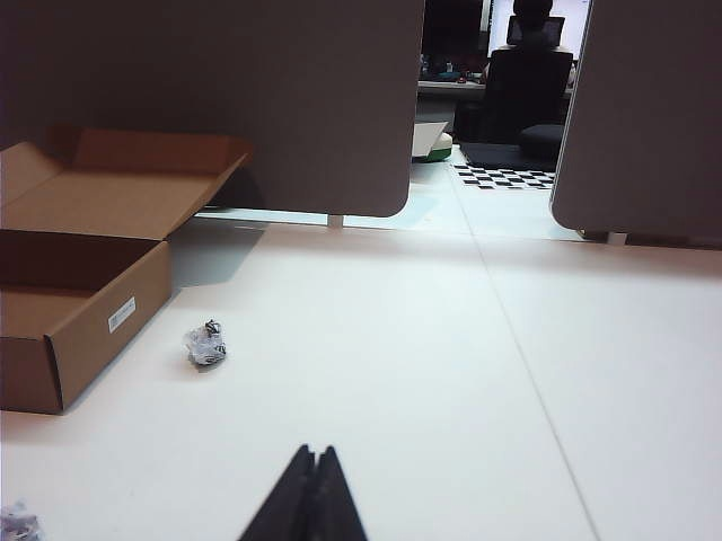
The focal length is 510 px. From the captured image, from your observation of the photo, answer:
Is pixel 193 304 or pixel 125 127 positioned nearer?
pixel 193 304

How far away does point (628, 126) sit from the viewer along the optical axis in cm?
68.9

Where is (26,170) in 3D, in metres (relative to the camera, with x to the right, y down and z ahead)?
(-0.410, -0.118, 0.619)

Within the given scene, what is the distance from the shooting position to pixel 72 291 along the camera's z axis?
0.522 meters

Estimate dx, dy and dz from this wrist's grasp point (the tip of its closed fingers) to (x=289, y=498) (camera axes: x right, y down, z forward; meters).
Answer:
(-0.003, -0.001, -0.015)

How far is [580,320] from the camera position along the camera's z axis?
536mm

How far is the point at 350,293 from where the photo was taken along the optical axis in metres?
0.561

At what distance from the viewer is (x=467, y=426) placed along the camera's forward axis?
37.3cm

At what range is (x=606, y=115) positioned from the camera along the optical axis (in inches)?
26.92

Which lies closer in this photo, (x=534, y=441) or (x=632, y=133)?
(x=534, y=441)

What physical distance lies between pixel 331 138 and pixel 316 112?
0.039 meters

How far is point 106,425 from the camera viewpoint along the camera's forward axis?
35.2 cm

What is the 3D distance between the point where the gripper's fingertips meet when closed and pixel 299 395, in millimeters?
308

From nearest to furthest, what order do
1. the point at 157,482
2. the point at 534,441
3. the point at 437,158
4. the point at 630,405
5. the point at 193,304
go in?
the point at 157,482
the point at 534,441
the point at 630,405
the point at 193,304
the point at 437,158

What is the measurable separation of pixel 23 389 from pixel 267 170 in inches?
17.41

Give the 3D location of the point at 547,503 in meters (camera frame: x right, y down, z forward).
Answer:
(0.110, 0.143, 0.314)

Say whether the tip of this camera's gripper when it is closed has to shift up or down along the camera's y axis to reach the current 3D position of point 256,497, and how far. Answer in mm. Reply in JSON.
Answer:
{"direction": "down", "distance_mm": 98}

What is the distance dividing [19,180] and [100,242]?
188 mm

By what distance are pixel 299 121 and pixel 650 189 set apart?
1.642 feet

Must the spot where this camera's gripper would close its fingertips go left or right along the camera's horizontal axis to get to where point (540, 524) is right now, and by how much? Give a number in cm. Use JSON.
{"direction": "right", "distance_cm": 11.0}

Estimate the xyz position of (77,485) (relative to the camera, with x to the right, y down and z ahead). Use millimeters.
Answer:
(-172, 128, 304)

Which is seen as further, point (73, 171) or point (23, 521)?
point (73, 171)

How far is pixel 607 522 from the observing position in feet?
0.995

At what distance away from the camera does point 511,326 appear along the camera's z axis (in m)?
0.516

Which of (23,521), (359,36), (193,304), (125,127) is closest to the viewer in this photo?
(23,521)

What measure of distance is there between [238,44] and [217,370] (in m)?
0.436

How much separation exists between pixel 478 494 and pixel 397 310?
0.238 metres
